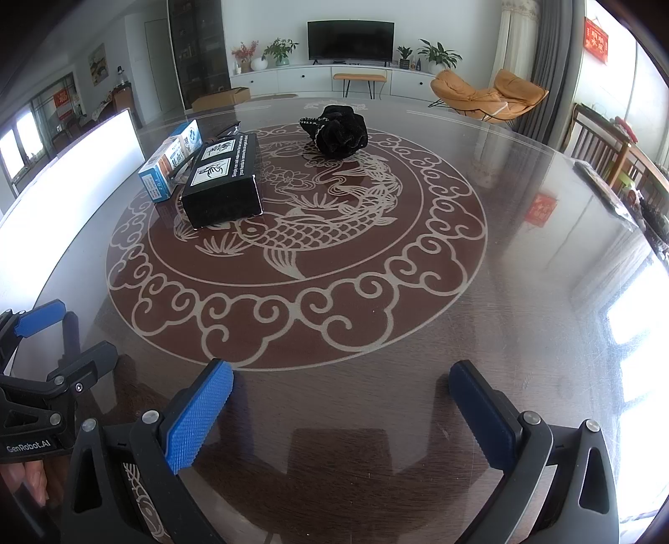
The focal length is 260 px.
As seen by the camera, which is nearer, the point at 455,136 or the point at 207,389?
the point at 207,389

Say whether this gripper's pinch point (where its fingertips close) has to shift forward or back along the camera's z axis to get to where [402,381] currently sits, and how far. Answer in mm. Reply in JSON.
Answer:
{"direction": "back", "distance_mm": 18}

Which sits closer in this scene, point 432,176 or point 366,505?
point 366,505

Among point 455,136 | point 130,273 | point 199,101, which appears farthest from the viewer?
point 199,101

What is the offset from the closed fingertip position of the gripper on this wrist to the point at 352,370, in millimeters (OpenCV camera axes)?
(5, 2, -14)

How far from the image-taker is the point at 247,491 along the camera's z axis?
0.261 ft

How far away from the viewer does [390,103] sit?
1.299ft

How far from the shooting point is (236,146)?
0.190 metres

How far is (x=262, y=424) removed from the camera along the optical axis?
0.099 m

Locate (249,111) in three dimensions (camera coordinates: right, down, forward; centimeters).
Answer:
(-17.0, -33.5, 38.6)

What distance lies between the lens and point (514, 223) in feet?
0.600

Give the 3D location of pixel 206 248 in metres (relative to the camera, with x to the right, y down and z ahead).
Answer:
(-0.093, -0.027, 0.163)

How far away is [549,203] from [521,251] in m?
0.134

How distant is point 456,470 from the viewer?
0.084 m

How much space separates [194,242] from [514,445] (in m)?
0.212

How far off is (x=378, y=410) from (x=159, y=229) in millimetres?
215

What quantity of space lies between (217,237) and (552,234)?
291 mm

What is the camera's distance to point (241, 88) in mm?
2037

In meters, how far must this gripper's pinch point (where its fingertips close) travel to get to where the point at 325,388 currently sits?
0.023

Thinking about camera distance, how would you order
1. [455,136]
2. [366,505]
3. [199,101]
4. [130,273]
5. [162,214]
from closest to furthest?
[366,505] → [130,273] → [162,214] → [455,136] → [199,101]

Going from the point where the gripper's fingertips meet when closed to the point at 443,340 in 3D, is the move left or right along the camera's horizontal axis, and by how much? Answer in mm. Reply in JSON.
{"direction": "right", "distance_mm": 53}

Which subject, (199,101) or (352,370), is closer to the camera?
(352,370)

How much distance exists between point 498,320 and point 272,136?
1.047 feet

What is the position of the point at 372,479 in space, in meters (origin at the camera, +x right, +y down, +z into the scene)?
(0.014, 0.080, 0.085)

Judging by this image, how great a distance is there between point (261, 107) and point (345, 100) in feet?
0.539

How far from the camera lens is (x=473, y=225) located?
177mm

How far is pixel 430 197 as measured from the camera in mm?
197
